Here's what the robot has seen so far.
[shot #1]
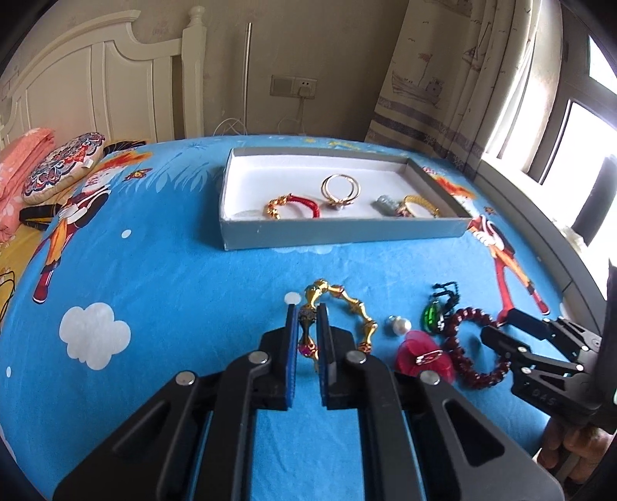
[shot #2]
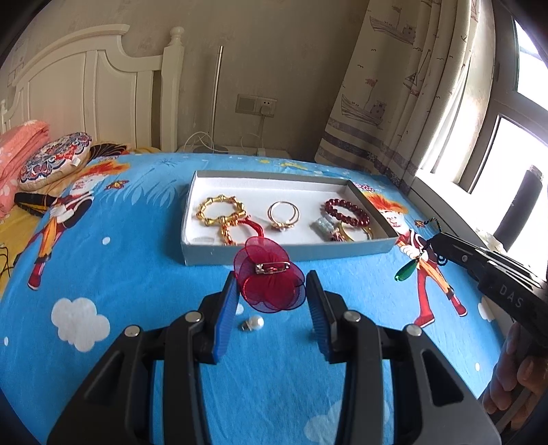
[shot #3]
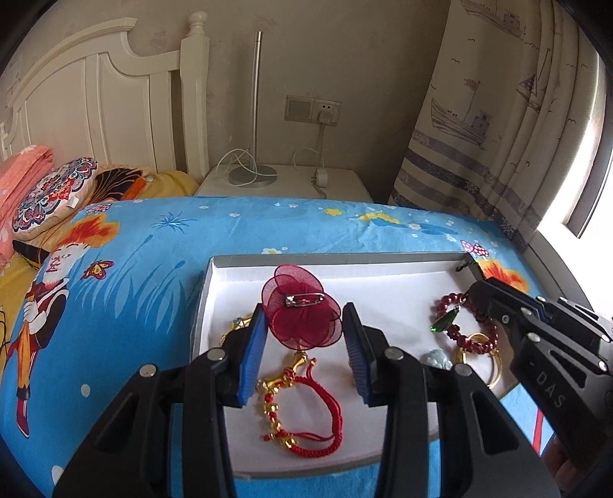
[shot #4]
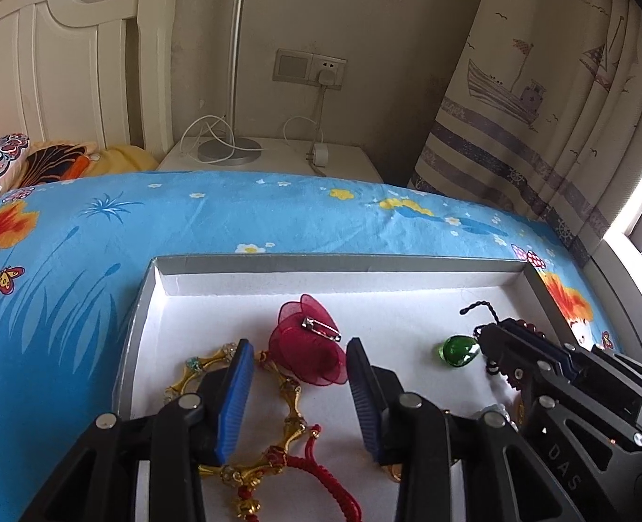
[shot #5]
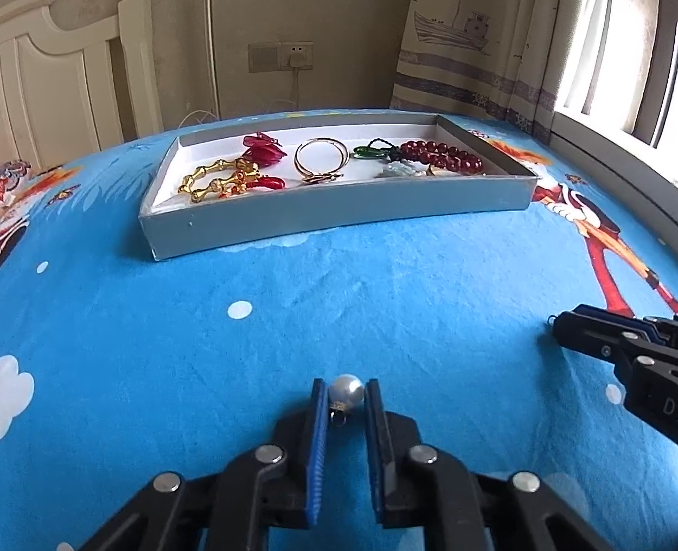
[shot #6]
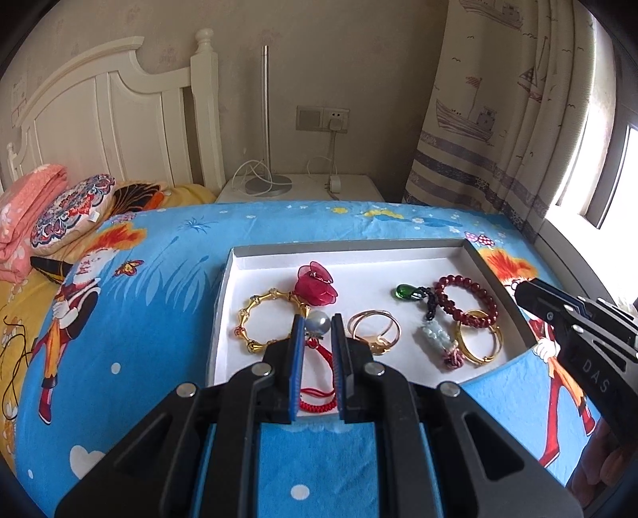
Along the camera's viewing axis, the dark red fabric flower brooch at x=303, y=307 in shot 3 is 11.6 centimetres out.
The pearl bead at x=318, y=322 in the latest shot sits 12.0 centimetres from the camera.
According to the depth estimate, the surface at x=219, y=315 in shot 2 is 7.9 centimetres from the camera.
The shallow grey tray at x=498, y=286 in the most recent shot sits 22.3 centimetres from the camera.
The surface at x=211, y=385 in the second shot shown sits 12.7 centimetres from the camera.
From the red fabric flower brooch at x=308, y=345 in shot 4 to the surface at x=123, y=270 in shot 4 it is 13.4 centimetres.
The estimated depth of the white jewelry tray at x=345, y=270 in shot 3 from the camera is 22.4 centimetres.
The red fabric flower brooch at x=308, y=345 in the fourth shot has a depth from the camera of 12.2 centimetres.
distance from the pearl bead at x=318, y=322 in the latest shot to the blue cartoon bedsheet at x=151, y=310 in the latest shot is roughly 19.7 centimetres
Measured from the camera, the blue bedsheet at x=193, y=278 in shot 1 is 17.7 centimetres away.
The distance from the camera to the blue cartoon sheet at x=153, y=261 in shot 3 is 21.4 centimetres.
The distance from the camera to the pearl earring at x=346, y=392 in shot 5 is 11.4 centimetres.
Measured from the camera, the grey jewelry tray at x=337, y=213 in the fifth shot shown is 20.5 centimetres away.
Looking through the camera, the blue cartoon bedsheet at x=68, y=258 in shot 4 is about 15.0 centimetres away.
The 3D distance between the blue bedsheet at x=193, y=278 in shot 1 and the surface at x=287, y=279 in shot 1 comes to 7.8 centimetres.
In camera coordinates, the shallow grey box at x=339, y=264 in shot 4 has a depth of 16.7 centimetres.
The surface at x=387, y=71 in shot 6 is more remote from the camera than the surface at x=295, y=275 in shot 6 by 35.0 centimetres.
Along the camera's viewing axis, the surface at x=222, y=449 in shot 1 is 3.8 centimetres out.
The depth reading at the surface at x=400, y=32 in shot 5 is 77.3 centimetres.
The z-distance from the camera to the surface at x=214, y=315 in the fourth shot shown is 14.9 centimetres.
